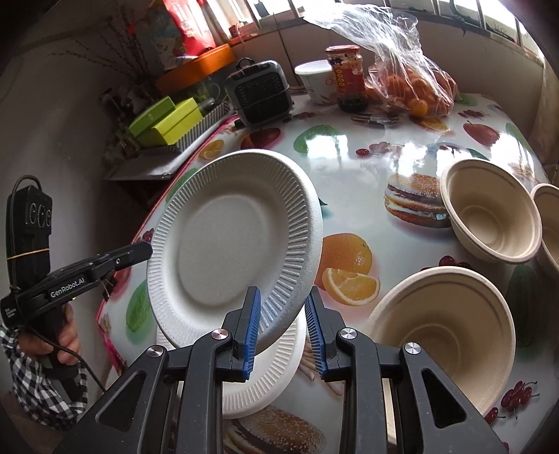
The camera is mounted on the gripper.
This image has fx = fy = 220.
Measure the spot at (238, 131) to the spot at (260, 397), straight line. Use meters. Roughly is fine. 0.49
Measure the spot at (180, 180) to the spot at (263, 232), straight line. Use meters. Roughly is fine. 0.33
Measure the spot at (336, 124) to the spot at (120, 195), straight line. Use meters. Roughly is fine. 1.11
